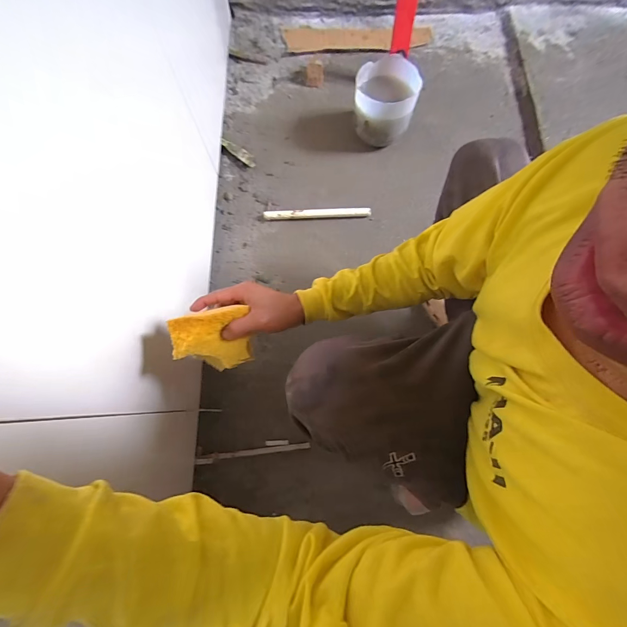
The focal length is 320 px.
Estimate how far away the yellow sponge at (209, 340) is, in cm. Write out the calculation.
Edges: (170, 338), (248, 338)
Physical size ~ 10.7 cm
Size in the image = 248 - 170 = 78 px
Depth = focal length * physical size / size in the image = 320 * 10.7 / 78 = 43.9 cm
